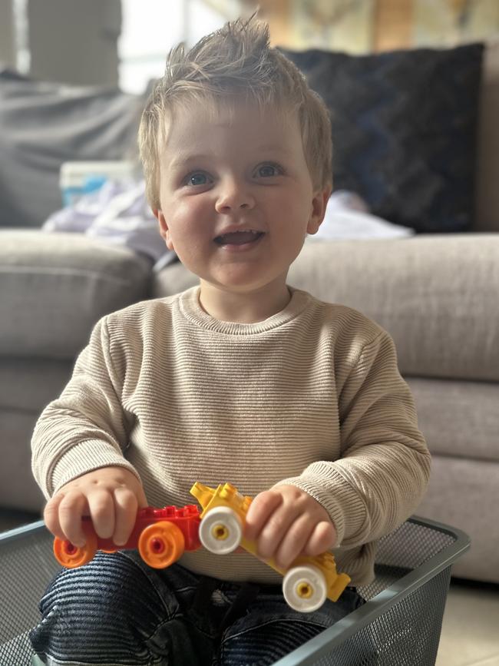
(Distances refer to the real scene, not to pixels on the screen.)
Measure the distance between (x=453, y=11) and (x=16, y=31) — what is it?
263cm

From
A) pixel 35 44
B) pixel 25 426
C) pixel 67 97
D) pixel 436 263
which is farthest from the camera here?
pixel 35 44

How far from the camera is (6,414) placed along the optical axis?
4.08 ft

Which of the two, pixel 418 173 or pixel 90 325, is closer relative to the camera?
pixel 90 325

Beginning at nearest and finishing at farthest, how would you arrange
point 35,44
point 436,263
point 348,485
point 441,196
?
point 348,485
point 436,263
point 441,196
point 35,44

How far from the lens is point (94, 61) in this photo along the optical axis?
327 cm

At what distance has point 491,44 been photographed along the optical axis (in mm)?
1556

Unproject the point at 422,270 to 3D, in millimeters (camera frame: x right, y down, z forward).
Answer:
(234, -85, 1015)

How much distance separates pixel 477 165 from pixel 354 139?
26cm

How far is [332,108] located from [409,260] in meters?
0.57

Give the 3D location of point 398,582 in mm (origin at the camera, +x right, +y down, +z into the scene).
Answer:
(113, 189, 569)

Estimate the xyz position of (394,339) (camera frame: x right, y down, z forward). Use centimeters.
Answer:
(20, 1, 102)

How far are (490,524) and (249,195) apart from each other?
0.60 meters

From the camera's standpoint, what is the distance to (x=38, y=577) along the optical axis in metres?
0.77

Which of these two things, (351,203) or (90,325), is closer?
(90,325)

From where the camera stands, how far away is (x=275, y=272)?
68 cm

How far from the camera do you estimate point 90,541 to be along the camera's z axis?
531 millimetres

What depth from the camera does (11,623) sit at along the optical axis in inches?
28.5

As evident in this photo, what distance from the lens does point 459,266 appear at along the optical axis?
100 cm

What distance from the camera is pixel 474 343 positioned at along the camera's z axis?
979mm

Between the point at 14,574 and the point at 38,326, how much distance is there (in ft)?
1.63

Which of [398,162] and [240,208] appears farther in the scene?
[398,162]

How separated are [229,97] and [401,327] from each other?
464 mm
